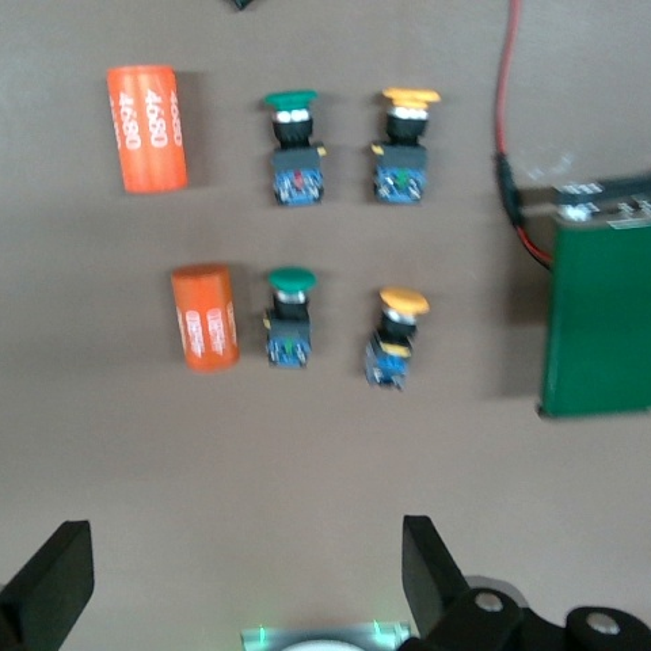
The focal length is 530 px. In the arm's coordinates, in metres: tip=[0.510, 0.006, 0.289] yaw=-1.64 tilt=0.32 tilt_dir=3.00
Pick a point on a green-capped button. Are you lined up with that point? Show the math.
Green-capped button: pixel (286, 278)
Going straight down, the gripper lands at: (277, 272)
Offset right in the picture ≈ 0.008 m
Offset up in the picture ≈ -0.004 m
Picture right, in the arm's axes = (cos(yaw), sin(yaw)) = (cos(-1.64), sin(-1.64)) = (-0.069, -0.998)
Picture up, in the arm's axes = (-sin(yaw), cos(yaw)) = (0.998, -0.069)
Move = offset right × picture right + offset up × picture up = 0.008 × (-0.069, -0.998) + (-0.004) × (0.998, -0.069) = (-0.005, -0.008) m
New position = tip + move = (0.510, 0.006) + (-0.005, -0.008) = (0.505, -0.002) m
Distance to move = √((-0.005)² + (-0.008)²) = 0.009 m
Lined up (within 0.02 m)? 0.009 < 0.02, so yes
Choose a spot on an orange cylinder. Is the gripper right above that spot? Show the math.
Orange cylinder: pixel (145, 109)
Going straight down, the gripper lands at: (277, 272)
Offset right in the picture ≈ -0.084 m
Offset up in the picture ≈ 0.123 m
Picture right, in the arm's axes = (cos(yaw), sin(yaw)) = (cos(-1.64), sin(-1.64)) = (-0.069, -0.998)
Picture up, in the arm's axes = (-sin(yaw), cos(yaw)) = (0.998, -0.069)
Move = offset right × picture right + offset up × picture up = -0.084 × (-0.069, -0.998) + 0.123 × (0.998, -0.069) = (0.129, 0.075) m
New position = tip + move = (0.510, 0.006) + (0.129, 0.075) = (0.639, 0.081) m
Distance to move = √(0.129² + 0.075²) = 0.149 m
Lined up (within 0.02 m)? 0.149 ≥ 0.02, so no
